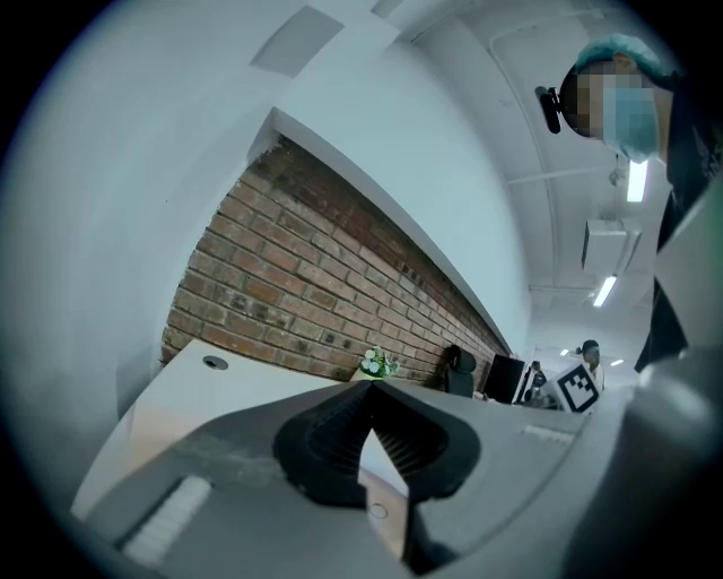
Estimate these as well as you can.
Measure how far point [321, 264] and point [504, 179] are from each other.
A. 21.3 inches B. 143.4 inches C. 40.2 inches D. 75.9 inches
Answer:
D.
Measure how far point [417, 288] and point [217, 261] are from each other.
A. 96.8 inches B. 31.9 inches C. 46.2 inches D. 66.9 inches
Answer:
B.
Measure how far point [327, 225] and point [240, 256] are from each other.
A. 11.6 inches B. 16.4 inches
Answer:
A.
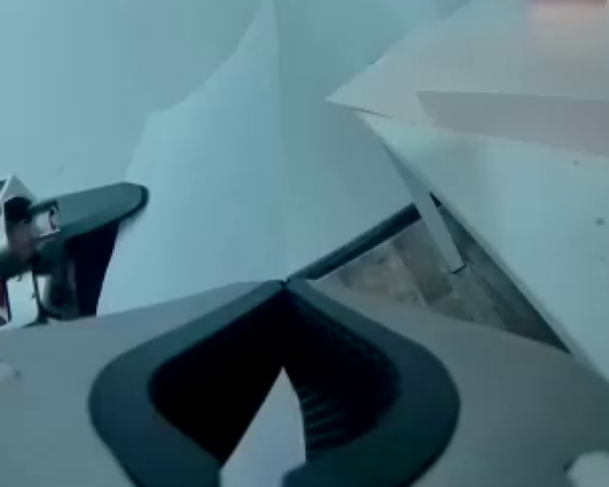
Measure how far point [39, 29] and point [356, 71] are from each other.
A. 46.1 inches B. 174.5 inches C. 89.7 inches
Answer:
A.
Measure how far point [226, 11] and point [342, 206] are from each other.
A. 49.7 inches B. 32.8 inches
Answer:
B.
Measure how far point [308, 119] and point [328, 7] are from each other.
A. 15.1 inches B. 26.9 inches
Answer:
A.
